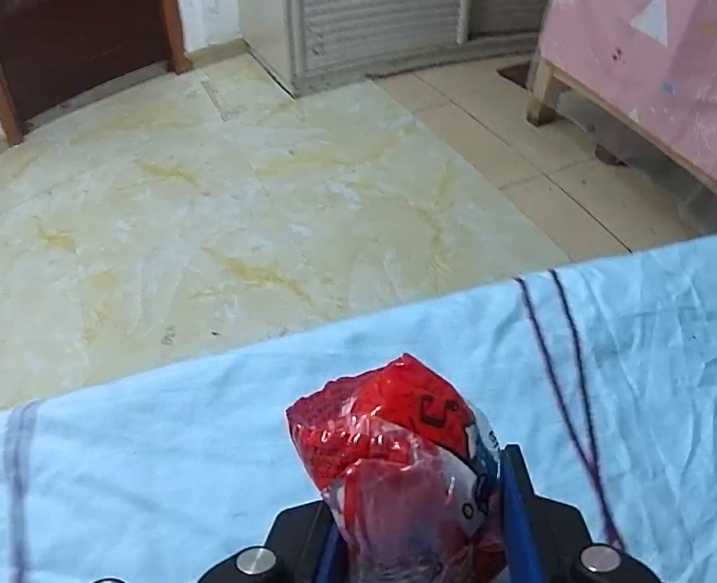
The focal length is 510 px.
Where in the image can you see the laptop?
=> I'd need a view that shows the laptop, and this one doesn't.
Is the blue tablecloth at (711, 373) less than 0.34 m from the camera? (Y/N)
=> Y
